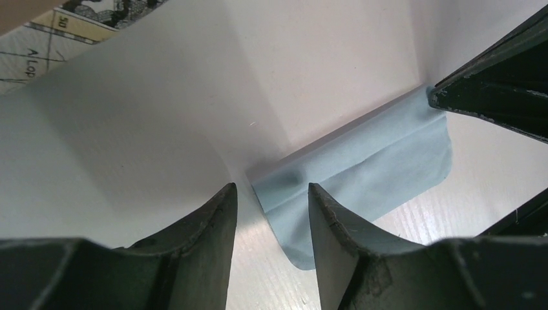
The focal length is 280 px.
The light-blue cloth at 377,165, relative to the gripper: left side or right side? Right, I think.
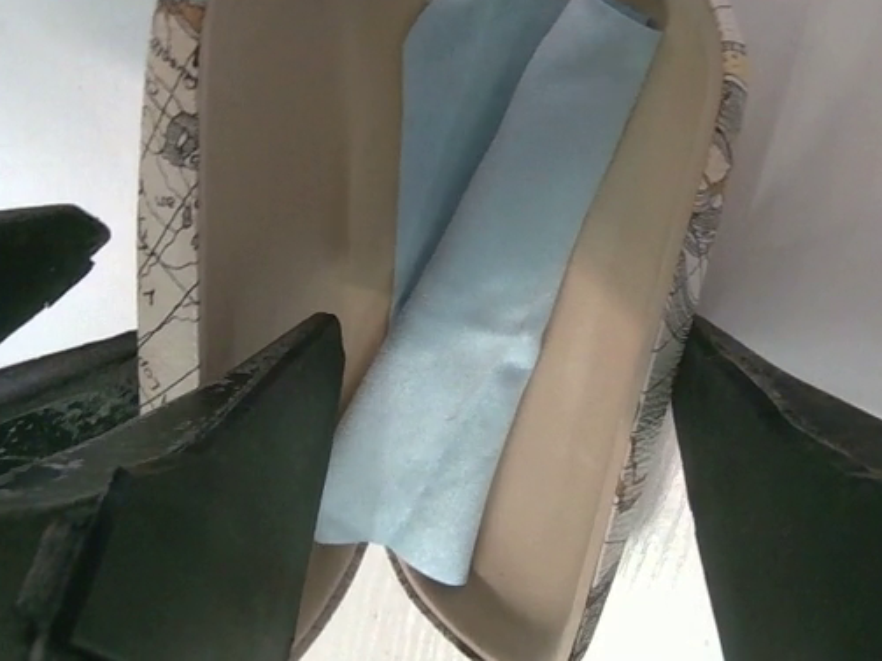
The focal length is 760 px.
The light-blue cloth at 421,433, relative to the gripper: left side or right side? Left, I think.
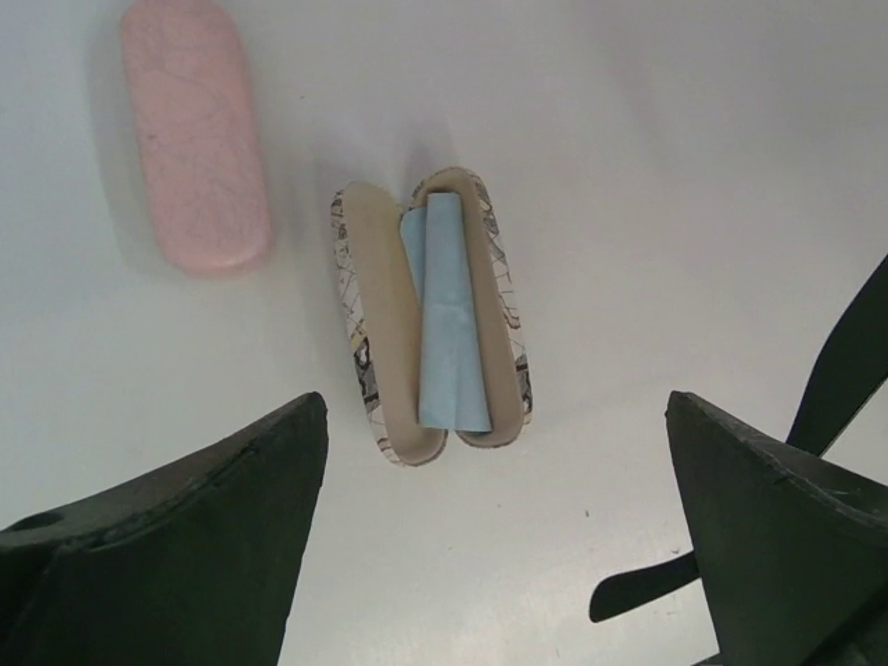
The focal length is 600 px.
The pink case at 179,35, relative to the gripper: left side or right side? Left, I think.
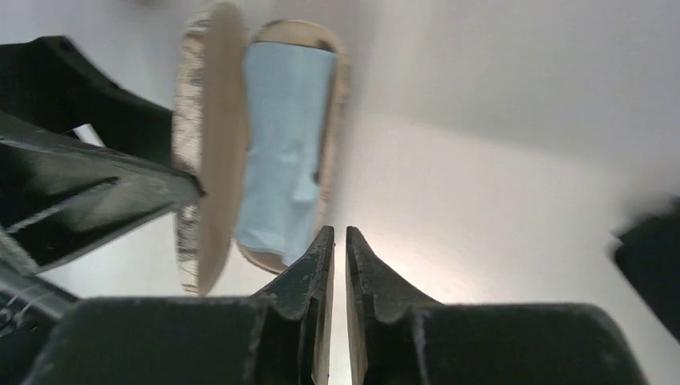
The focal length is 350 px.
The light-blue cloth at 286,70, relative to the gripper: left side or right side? Left, I think.
